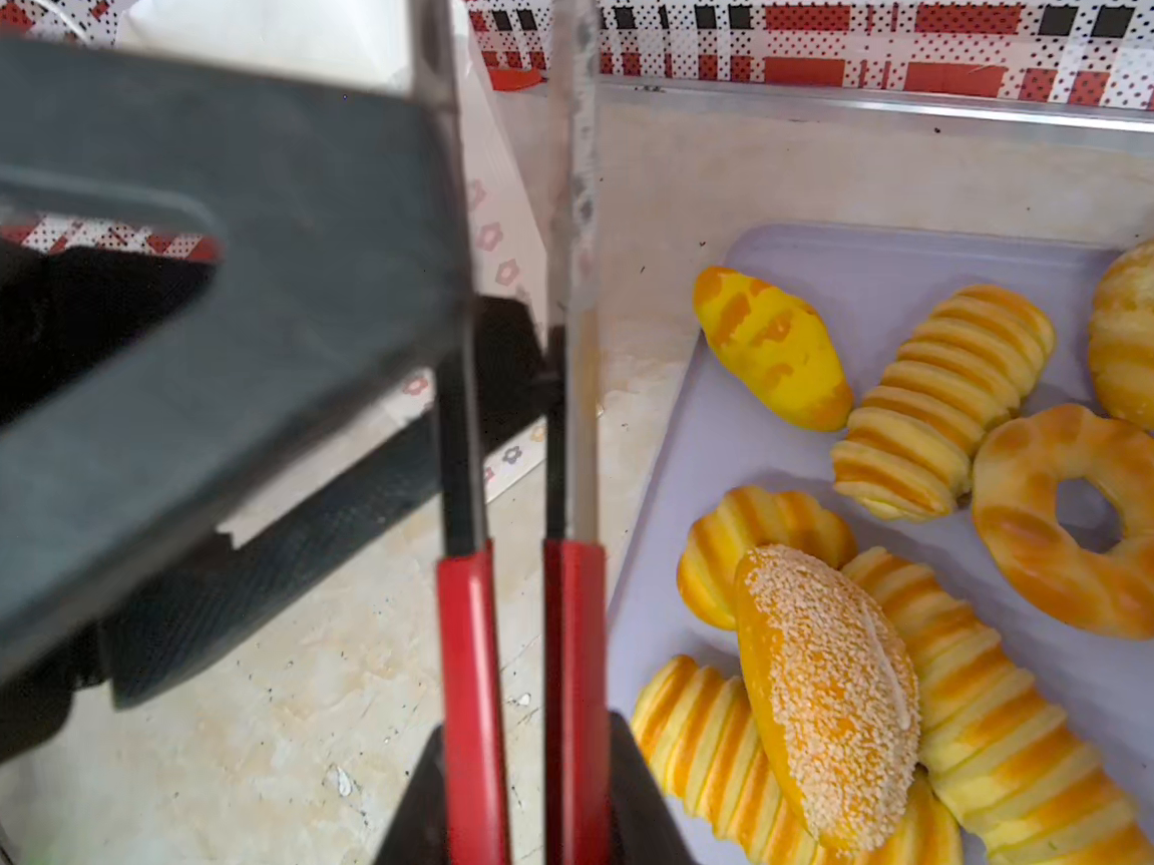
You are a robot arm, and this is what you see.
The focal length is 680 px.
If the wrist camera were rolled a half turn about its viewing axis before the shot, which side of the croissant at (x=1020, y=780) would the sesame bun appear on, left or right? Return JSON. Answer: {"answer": "right"}
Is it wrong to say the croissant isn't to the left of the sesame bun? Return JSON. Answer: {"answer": "no"}
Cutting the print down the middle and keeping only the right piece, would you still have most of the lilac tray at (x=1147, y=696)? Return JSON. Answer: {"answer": "yes"}
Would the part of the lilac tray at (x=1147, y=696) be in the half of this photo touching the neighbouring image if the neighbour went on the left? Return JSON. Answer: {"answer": "no"}
